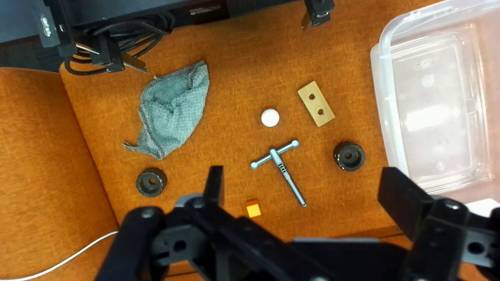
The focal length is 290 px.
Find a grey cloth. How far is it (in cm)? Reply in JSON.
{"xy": [174, 107], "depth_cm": 56.7}
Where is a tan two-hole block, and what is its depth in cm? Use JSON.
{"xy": [316, 104], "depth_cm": 56.2}
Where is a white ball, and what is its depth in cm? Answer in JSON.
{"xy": [270, 117], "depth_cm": 56.2}
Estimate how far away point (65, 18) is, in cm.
27.6
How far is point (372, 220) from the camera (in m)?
0.628
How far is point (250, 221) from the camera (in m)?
0.098
